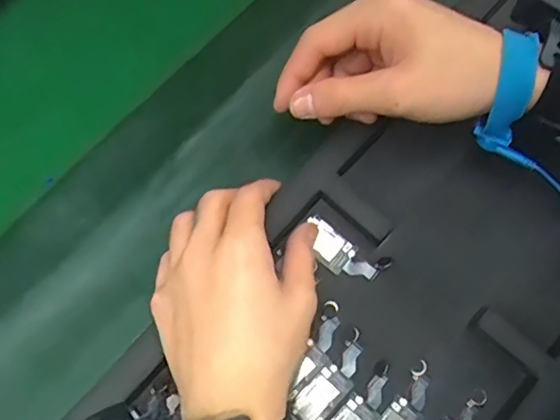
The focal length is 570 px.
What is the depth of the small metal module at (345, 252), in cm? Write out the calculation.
Edges: (307, 218), (389, 266)
Real span ≈ 6.2 cm
Apparent span = √((389 − 307)² + (266 − 218)²) = 95 px
Distance from the camera = focal length × real span ÷ apparent span = 570 × 6.2 ÷ 95 = 37.2 cm
